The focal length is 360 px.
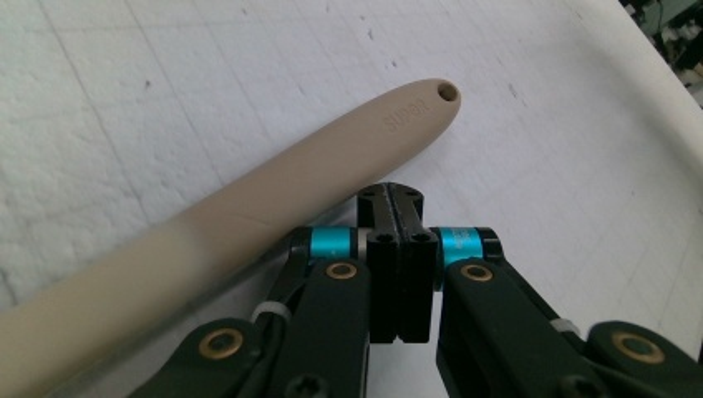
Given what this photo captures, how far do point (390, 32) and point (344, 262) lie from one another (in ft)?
0.43

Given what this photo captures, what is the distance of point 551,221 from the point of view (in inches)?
6.55

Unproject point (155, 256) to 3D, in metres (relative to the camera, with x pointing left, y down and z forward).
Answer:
(0.036, 0.011, 0.066)

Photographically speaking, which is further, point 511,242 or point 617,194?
point 617,194

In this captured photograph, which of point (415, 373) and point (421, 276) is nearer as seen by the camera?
point (421, 276)

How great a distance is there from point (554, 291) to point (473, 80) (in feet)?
0.35

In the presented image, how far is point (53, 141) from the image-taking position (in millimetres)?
80

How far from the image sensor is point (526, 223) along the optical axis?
0.16 m

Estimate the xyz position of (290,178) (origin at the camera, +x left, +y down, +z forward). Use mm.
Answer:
(14, -5, 85)

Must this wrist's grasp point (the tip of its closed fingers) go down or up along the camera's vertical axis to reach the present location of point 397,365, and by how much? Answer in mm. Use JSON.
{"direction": "down", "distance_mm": 39}

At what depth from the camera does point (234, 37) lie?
11.8 centimetres

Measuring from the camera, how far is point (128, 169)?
0.09 metres

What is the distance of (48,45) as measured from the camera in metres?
0.09

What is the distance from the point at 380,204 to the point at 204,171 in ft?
0.15

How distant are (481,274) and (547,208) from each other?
123 mm

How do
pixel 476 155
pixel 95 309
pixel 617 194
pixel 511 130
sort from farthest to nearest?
pixel 617 194 > pixel 511 130 > pixel 476 155 > pixel 95 309

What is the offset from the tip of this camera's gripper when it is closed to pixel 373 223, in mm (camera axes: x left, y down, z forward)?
(4, -2, -31)

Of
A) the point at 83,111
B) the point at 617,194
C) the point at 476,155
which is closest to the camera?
the point at 83,111

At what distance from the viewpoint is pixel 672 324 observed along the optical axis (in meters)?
0.18

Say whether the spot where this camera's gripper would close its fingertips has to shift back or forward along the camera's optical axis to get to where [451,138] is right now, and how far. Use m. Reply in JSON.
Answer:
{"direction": "forward", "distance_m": 0.041}

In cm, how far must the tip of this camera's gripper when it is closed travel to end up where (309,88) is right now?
5.3

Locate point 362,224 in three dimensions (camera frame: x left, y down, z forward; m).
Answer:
(-0.003, 0.007, 0.093)

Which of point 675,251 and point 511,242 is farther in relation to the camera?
point 675,251

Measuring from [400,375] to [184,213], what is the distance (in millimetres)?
70

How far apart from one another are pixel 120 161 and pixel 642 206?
10.93 inches

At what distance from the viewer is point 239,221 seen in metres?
0.08

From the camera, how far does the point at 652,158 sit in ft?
0.89
